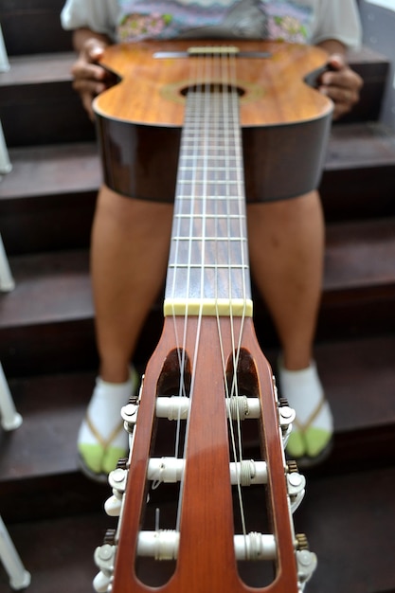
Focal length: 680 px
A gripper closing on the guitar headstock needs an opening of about 0.082 m.
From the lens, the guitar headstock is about 0.285 m away.
